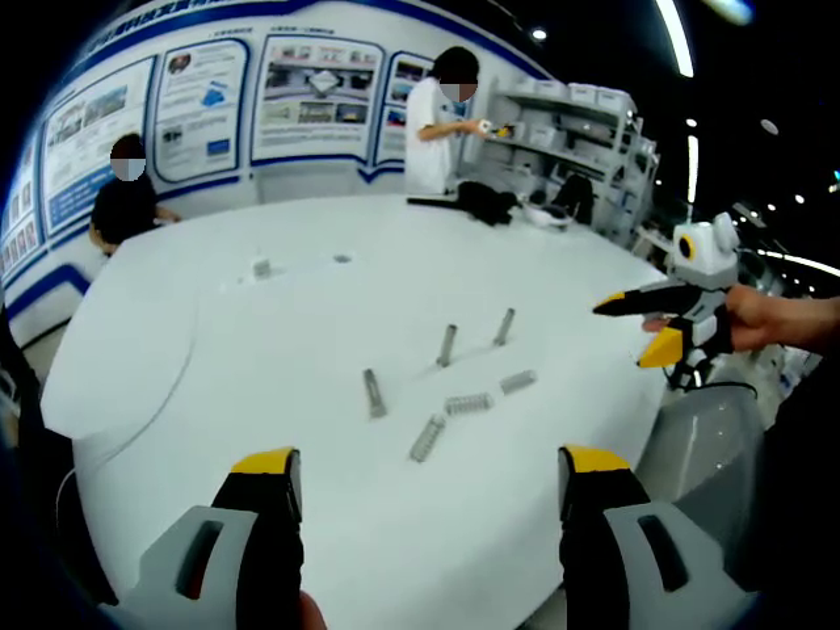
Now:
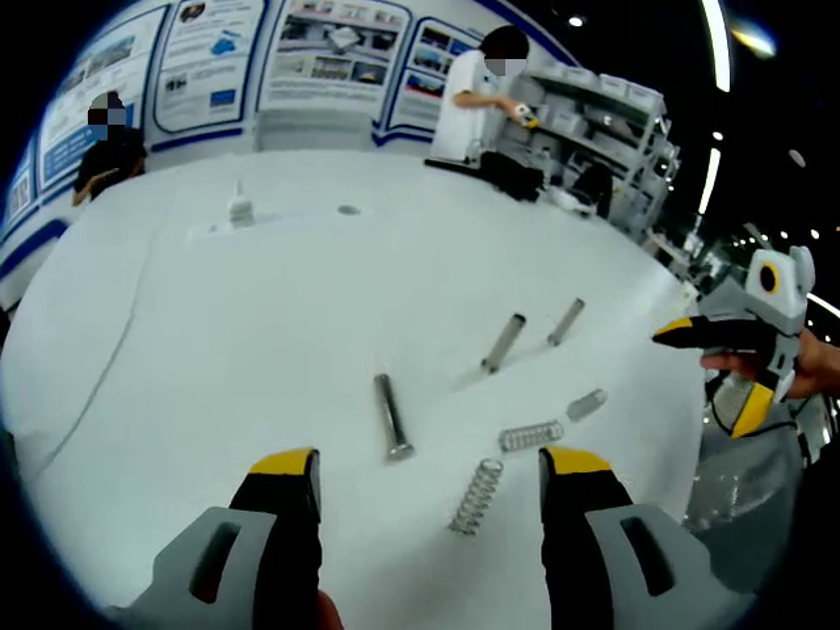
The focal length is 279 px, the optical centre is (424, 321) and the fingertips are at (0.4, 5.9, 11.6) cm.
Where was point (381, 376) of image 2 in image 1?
[367, 370]
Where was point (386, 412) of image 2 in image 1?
[371, 388]
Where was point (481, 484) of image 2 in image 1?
[430, 432]
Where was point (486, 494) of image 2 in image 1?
[433, 437]
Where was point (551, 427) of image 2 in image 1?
[486, 397]
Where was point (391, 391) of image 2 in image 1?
[374, 378]
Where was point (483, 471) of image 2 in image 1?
[432, 425]
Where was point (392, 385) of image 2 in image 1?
[374, 375]
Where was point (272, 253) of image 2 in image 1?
[290, 299]
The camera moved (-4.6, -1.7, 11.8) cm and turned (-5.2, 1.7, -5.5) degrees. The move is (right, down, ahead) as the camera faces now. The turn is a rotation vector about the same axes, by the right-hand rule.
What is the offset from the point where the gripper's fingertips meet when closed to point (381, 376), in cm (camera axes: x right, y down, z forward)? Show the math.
Match in image 1: (367, 370)
Lens distortion: small
Corrected for the turn = (367, 370) rotated by (5.2, -1.7, 5.5) degrees = (356, 338)
Disparity in y = 338 - 376 = -38 px
Pixels from centre = 338 - 321 = 17 px
Depth = (focal length · move down - pixels from centre · move ahead) / disparity = (279 · (-1.7) - 17 · 11.8) / (-38) = (-474.3 - 200.6) / (-38) = -674.9 / (-38) = 17.8 cm
Right of the camera = (x - centre x) · depth / focal length = (381 - 424) · 17.8 / 279 = -2.7 cm
Down from the camera = (y - centre y) · depth / focal length = (376 - 321) · 17.8 / 279 = 3.5 cm
From the fingertips = (right, down, depth) - fingertips = (-2.7, 3.5, 17.8) - (0.4, 5.9, 11.6) = (-3.1, -2.4, 6.2) cm
Is that point where the fingertips would close? no
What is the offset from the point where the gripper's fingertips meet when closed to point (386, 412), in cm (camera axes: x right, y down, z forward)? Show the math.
Match in image 1: (371, 388)
Lens distortion: small
Corrected for the turn = (371, 388) rotated by (5.2, -1.7, 5.5) degrees = (358, 356)
Disparity in y = 356 - 412 = -56 px
Pixels from centre = 356 - 321 = 35 px
Depth = (focal length · move down - pixels from centre · move ahead) / disparity = (279 · (-1.7) - 35 · 11.8) / (-56) = (-474.3 - 413) / (-56) = -887.3 / (-56) = 15.8 cm
Right of the camera ≈ -2.3 cm
Down from the camera ≈ 5.4 cm
From the fingertips = (right, down, depth) - fingertips = (-2.3, 5.4, 15.8) - (0.4, 5.9, 11.6) = (-2.7, -0.5, 4.2) cm
Is that point where the fingertips would close? no
